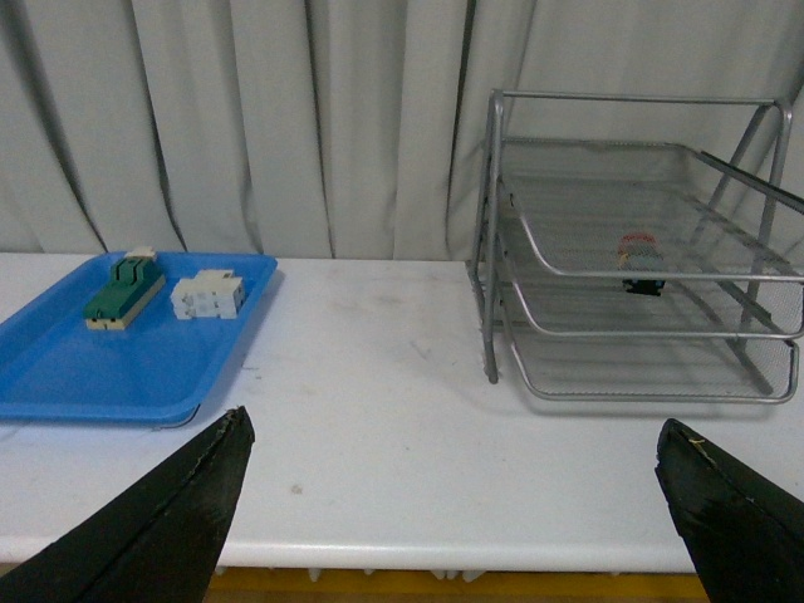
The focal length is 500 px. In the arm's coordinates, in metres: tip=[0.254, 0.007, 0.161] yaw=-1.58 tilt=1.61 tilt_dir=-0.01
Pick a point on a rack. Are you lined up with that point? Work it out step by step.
Rack: pixel (493, 251)
Where the gripper would land if lowered straight down: below the image
Gap right in the image: about 0.086 m
Gap up in the image: about 0.399 m
Image right, in the arm's axes = (cos(yaw), sin(yaw)) = (cos(-1.58), sin(-1.58)) = (-0.009, -1.000)
Image up, in the arm's axes = (-sin(yaw), cos(yaw)) = (1.000, -0.009)
Move = gap right * image right + gap up * image up = 0.086 * (-0.009, -1.000) + 0.399 * (1.000, -0.009) = (0.398, -0.090) m
New position = tip + move = (0.254, 0.007) + (0.398, -0.090) = (0.652, -0.083) m
Length of the move = sqrt(0.398^2 + (-0.090)^2) = 0.408 m
Lined up (within 0.02 m)? 0.408 >= 0.02, so no
